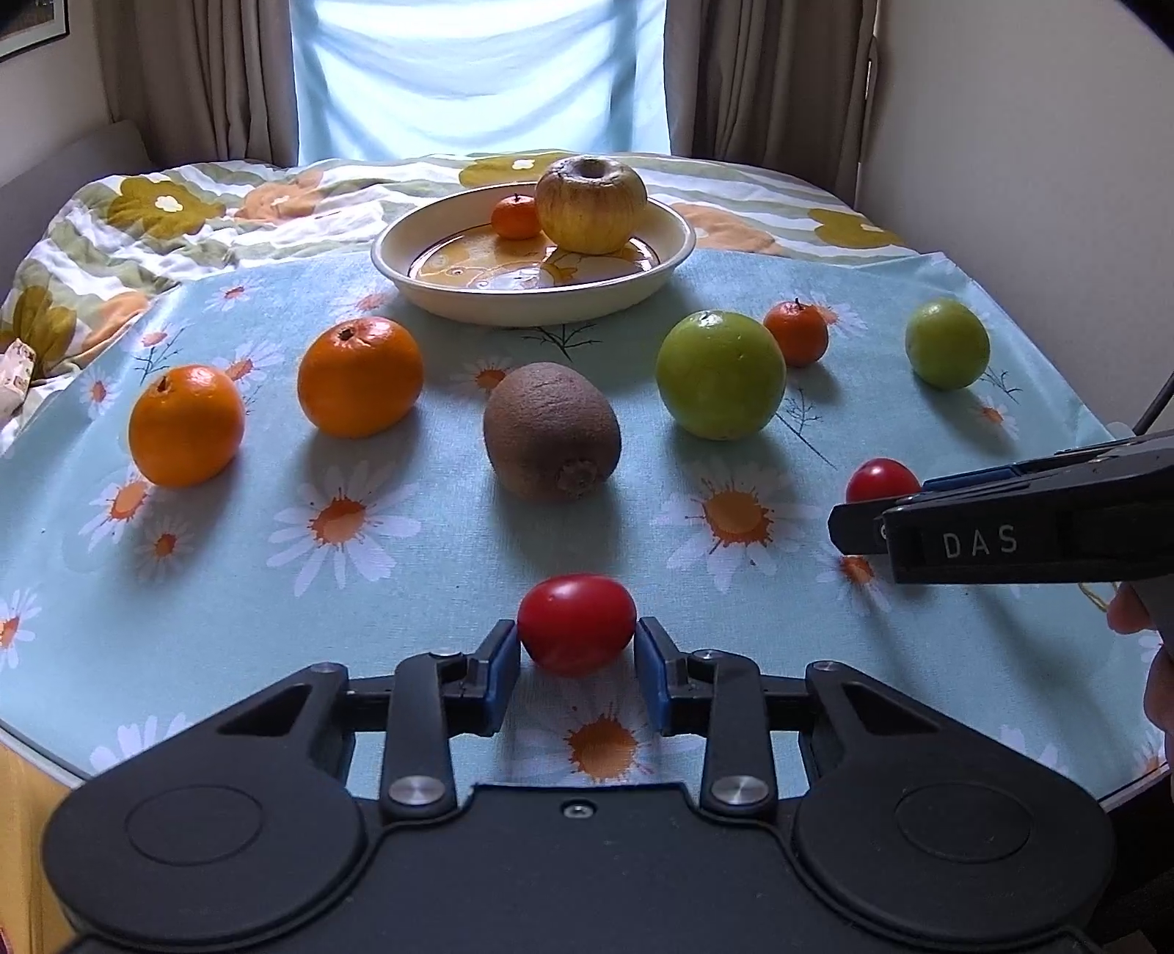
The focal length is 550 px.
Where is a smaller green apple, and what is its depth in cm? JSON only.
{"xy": [947, 343], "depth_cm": 24.0}
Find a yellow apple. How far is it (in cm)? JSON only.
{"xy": [591, 204], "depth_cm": 29.1}
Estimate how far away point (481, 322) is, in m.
0.270
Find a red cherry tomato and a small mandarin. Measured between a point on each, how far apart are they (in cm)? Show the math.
Red cherry tomato: pixel (577, 624), depth: about 14.0 cm
Small mandarin: pixel (516, 217), depth: about 33.6 cm
Offset across the image: about 23.3 cm
Depth offset = 33.6 - 14.0 = 19.6 cm
Total distance = sqrt(offset across the image^2 + depth offset^2) = sqrt(23.3^2 + 19.6^2) = 30.4 cm
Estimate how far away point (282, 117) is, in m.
1.139
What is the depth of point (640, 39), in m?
1.105
